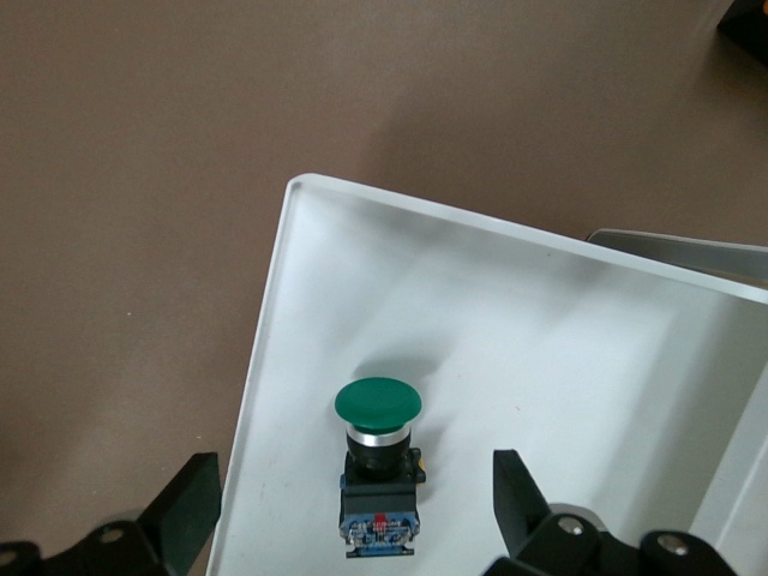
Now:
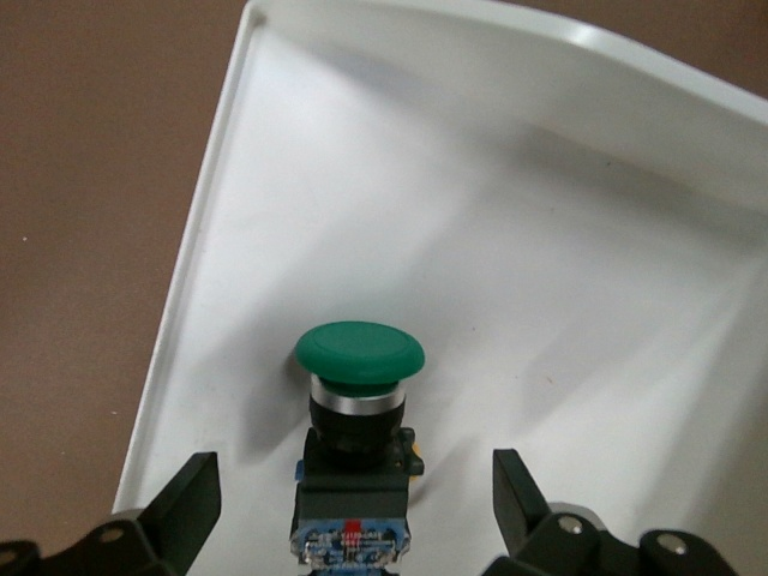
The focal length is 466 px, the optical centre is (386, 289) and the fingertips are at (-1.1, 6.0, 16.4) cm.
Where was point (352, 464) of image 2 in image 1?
[377, 477]
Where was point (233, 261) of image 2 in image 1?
[289, 340]
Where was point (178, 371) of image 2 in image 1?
[256, 416]
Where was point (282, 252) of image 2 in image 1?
[322, 332]
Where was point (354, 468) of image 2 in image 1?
[379, 479]
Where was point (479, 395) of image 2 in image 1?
[468, 421]
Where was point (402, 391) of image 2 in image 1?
[408, 428]
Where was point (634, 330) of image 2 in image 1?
[581, 369]
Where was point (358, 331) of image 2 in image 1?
[376, 389]
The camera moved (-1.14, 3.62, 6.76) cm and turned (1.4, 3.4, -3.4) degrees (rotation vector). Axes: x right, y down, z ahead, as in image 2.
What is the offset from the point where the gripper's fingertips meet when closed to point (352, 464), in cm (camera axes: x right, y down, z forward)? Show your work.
In image 1: (377, 477)
Lens distortion: small
Without the rotation = (377, 477) rotated by (-1.4, -3.4, 3.4) degrees = (337, 489)
Shift in y = 489 - 464 = 25 px
Pixels from centre = 489 - 289 = 200 px
Depth = (focal length · move down - pixels from centre · move ahead) / shift = (466 · 3.62 - 200 · 6.76) / 25 = (1686.92 - 1352) / 25 = 334.92 / 25 = 13.4 cm
Right of the camera = (x - centre x) · depth / focal length = (352 - 386) · 13.4 / 466 = -1.0 cm
Down from the camera = (y - centre y) · depth / focal length = (464 - 289) · 13.4 / 466 = 5.0 cm
Offset = (right, down, depth) - fingertips = (-1.0, 5.0, 13.4) - (-1.1, 6.0, 16.4) = (0.1, -1.0, -3.0) cm
Between the fingers? maybe
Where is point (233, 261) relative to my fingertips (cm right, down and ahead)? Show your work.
In image 1: (289, 340)
Lens distortion: small
Without the rotation = (289, 340) rotated by (-1.4, -3.4, 3.4) degrees = (256, 346)
Shift in y = 346 - 261 = 85 px
Pixels from centre = 346 - 289 = 57 px
Depth = (focal length · move down - pixels from centre · move ahead) / shift = (466 · 3.62 - 57 · 6.76) / 85 = (1686.92 - 385.32) / 85 = 1301.6 / 85 = 15.3 cm
Right of the camera = (x - centre x) · depth / focal length = (233 - 386) · 15.3 / 466 = -5.0 cm
Down from the camera = (y - centre y) · depth / focal length = (261 - 289) · 15.3 / 466 = -0.9 cm
Offset = (right, down, depth) - fingertips = (-5.0, -0.9, 15.3) - (-1.1, 6.0, 16.4) = (-3.9, -6.9, -1.1) cm
Between the fingers? no
